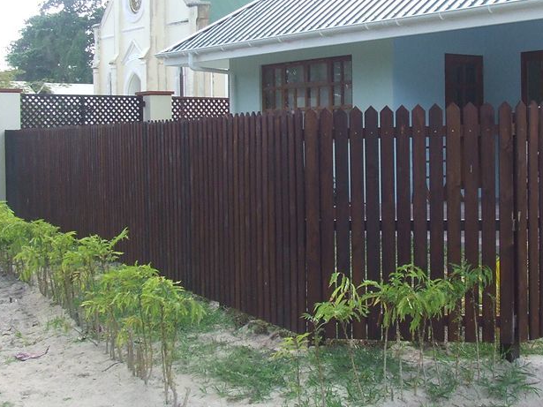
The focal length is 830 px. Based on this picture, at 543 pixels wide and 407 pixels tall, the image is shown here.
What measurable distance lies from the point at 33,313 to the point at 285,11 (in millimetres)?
6482

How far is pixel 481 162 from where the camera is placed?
553cm

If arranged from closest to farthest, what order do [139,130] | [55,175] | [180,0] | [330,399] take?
[330,399] → [139,130] → [55,175] → [180,0]

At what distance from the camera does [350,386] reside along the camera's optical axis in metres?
5.26

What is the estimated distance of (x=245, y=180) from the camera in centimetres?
689

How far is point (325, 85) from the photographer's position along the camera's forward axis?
12296mm

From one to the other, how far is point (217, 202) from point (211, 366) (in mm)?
1813

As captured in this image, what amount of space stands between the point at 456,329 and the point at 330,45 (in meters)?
6.75

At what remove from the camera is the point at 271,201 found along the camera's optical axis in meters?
6.48

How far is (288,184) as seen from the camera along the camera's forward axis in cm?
626

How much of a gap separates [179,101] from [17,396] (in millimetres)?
11489

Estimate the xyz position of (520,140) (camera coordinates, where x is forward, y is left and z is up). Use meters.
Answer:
(5.52, -1.68, 0.42)

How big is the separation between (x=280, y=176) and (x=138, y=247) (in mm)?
3359

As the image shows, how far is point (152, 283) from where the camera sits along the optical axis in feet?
19.0

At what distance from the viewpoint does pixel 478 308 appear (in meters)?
5.54

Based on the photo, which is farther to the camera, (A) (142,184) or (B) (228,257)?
(A) (142,184)

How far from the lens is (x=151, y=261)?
897cm

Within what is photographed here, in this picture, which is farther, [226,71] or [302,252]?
[226,71]

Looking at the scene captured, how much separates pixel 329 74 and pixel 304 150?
6336mm

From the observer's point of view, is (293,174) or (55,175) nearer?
(293,174)

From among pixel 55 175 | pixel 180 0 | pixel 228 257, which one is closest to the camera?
pixel 228 257

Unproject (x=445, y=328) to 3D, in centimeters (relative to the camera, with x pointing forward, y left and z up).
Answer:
(563, -118, -85)

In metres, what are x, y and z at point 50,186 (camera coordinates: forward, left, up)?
(12.16, 3.21, 0.25)
